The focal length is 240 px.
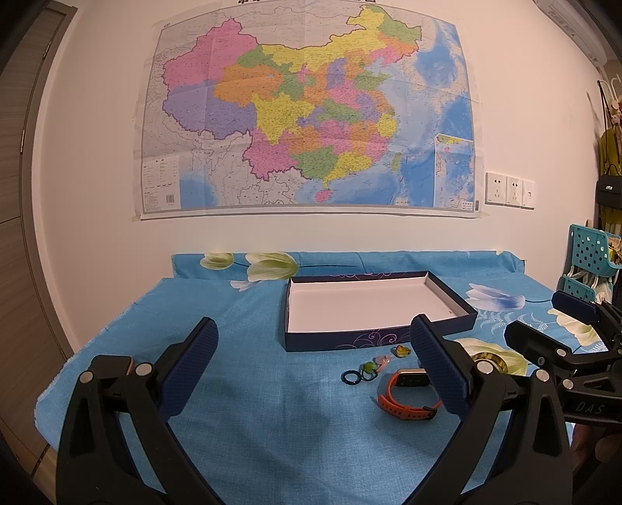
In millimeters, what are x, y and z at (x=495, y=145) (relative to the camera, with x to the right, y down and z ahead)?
(522, -301, 485)

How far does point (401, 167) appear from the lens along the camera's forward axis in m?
0.512

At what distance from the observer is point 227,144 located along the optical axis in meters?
0.498

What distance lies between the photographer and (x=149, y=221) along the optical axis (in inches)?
21.48

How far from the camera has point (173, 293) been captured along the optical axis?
0.431 meters

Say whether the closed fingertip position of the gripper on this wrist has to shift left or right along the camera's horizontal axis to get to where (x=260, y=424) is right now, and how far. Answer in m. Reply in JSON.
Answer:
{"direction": "left", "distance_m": 0.050}

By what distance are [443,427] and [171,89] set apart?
0.838m

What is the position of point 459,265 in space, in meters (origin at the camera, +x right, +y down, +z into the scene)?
(0.390, 0.039, 0.550)

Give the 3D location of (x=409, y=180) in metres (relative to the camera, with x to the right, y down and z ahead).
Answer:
(0.231, -0.167, 0.521)

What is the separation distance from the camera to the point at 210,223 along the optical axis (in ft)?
1.802

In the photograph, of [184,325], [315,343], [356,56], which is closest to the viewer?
[315,343]

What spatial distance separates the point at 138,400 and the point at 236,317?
1.101 ft

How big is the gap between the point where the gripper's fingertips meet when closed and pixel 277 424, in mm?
146

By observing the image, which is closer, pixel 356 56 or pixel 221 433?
pixel 221 433

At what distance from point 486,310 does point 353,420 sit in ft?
1.104

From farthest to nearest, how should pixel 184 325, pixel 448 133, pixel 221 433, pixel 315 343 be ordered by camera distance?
1. pixel 448 133
2. pixel 184 325
3. pixel 315 343
4. pixel 221 433

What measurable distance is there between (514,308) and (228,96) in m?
0.785

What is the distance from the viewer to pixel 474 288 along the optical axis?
440mm

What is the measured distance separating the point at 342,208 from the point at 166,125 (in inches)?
20.07

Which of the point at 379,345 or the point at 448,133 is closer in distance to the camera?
the point at 379,345

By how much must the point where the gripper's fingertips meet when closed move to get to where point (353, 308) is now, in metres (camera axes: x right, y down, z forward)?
(0.070, 0.065, 0.270)

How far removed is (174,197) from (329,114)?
43.0 cm

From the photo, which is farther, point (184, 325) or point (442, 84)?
point (442, 84)

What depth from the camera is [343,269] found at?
0.549 meters

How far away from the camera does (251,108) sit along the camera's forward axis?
1.553 ft

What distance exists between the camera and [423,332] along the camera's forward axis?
0.093 metres

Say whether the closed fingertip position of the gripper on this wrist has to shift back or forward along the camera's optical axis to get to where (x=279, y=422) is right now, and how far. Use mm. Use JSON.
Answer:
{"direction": "forward", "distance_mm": 56}
